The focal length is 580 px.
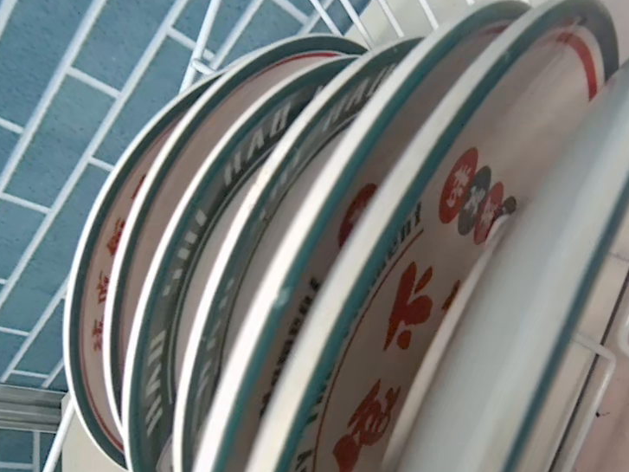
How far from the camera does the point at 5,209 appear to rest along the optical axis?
1.732 ft

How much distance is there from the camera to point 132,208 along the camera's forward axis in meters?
0.189

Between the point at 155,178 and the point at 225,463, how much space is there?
0.110 m

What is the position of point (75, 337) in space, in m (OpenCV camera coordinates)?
(-0.080, 0.035, 0.217)

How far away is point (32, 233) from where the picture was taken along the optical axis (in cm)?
54.9

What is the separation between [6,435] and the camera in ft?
2.181

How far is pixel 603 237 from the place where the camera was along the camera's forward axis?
83 mm

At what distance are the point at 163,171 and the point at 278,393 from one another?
0.373 feet

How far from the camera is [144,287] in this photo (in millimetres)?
171

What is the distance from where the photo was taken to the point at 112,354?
192mm

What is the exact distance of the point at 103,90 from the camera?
475 millimetres

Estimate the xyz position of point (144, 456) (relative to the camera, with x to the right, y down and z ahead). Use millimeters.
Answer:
(-49, 62, 176)

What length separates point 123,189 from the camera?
0.213m

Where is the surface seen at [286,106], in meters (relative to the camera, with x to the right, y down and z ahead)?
(-0.007, -0.034, 0.182)
